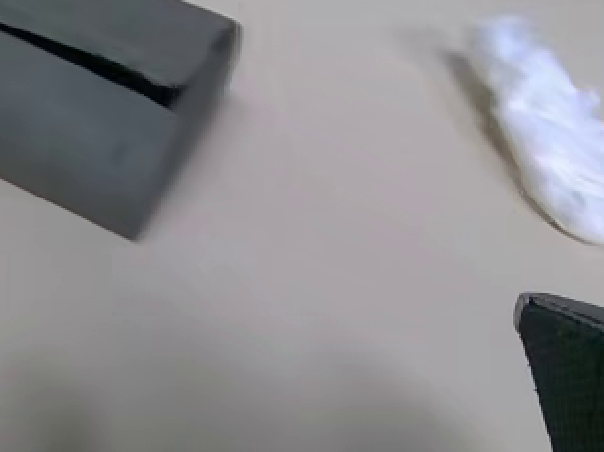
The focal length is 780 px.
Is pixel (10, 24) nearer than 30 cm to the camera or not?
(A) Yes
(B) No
A
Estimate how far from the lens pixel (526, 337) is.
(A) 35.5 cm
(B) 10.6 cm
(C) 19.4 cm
B
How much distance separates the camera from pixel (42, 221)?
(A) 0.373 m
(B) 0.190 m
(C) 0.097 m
B
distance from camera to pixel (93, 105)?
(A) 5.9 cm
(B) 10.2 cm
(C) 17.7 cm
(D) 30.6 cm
C
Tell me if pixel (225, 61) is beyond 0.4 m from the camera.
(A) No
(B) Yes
A
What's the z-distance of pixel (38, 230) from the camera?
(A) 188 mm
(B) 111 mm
A
